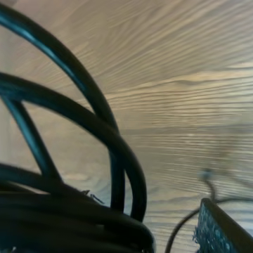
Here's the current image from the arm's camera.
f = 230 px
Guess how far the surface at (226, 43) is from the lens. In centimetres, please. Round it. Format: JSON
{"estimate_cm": 27}

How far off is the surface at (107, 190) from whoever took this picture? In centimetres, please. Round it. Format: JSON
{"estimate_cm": 44}

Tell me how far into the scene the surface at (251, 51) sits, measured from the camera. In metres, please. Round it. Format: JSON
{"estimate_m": 0.25}

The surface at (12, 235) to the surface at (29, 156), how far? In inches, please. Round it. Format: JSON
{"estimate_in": 27}

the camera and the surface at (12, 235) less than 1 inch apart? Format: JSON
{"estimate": false}

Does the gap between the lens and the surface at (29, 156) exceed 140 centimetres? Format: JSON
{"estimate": false}

